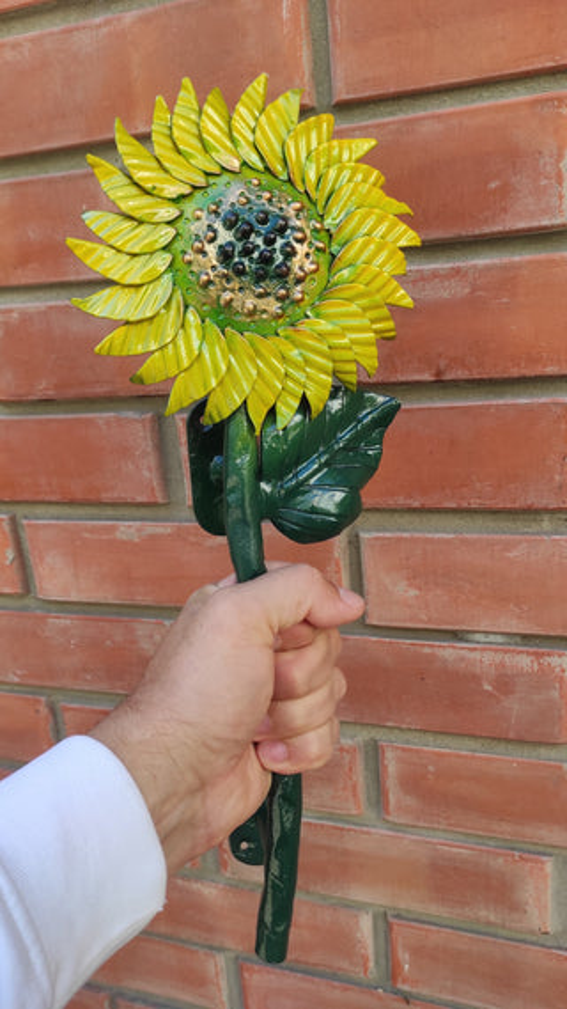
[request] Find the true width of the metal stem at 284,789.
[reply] Best guess: 1.3 cm.
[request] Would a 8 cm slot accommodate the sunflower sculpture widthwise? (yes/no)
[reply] No.
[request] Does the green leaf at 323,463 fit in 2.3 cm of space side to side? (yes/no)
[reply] No.
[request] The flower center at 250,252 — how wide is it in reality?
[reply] About 7.0 cm.
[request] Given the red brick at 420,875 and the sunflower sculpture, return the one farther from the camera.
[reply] the red brick
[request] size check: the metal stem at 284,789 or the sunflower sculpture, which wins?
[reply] The sunflower sculpture.
